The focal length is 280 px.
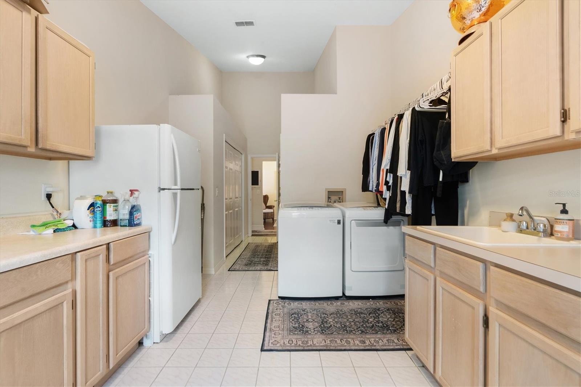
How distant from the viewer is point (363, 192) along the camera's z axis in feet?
12.3

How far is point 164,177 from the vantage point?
210 centimetres

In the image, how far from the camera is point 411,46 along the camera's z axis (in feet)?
10.4

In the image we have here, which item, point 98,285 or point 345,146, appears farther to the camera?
point 345,146

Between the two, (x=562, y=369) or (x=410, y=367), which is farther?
(x=410, y=367)

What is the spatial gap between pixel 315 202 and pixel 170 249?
2109 millimetres

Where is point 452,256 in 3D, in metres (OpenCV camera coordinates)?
(0.80, 0.31, 1.37)

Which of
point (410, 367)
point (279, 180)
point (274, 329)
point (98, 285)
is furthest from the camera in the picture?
point (279, 180)

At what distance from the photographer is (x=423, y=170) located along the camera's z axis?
212 cm

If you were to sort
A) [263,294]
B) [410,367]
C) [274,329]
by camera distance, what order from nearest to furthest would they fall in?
[410,367], [274,329], [263,294]

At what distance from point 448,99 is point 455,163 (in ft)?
1.60

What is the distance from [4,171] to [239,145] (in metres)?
4.00

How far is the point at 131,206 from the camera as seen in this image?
2.02 metres

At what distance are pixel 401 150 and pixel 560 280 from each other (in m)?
1.60

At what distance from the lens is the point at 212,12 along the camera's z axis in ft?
11.4

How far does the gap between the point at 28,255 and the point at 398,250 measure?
2896 millimetres

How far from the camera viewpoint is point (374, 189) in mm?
2980

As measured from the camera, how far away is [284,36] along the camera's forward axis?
414cm

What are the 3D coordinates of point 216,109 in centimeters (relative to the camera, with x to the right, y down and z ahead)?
(-106, -121, 400)

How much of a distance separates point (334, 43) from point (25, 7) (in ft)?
11.1

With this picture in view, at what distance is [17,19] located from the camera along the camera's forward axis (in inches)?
54.4

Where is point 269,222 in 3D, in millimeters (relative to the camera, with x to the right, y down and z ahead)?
(-729, 991, 9523)

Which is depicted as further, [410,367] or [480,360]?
[410,367]
